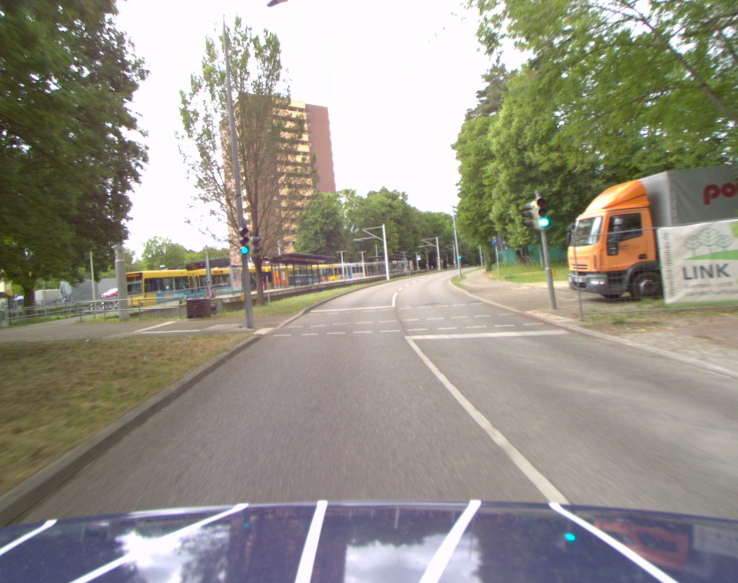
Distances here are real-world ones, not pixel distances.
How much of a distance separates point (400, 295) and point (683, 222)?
46.7 ft

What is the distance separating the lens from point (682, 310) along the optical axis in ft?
36.6

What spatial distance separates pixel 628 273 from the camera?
1315 cm

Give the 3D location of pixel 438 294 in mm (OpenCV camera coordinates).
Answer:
(3411, 148, 23880)

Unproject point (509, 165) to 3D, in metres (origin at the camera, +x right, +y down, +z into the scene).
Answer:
(9.37, -8.62, 31.78)

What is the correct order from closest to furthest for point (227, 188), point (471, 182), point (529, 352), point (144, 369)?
1. point (144, 369)
2. point (529, 352)
3. point (227, 188)
4. point (471, 182)

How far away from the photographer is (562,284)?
2181cm

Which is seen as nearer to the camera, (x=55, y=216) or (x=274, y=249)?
(x=55, y=216)

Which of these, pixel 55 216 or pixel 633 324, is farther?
pixel 633 324

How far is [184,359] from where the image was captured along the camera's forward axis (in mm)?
8405

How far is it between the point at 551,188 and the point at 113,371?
28.9 metres

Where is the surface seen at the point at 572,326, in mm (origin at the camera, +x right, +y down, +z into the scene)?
(4550, 781, 10911)

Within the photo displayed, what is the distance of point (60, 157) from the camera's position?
5804 millimetres

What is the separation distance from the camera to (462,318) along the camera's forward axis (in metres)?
13.7

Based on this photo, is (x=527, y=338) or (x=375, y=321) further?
(x=375, y=321)

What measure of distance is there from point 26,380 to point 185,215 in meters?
14.5

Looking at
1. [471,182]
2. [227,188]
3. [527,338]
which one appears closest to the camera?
[527,338]

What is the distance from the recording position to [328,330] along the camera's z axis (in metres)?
12.3

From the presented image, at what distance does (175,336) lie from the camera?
13.3 metres

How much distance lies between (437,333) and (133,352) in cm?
695

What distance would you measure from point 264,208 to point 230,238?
208 cm

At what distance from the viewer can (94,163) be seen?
34.3 ft

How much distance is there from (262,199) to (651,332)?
17.1m
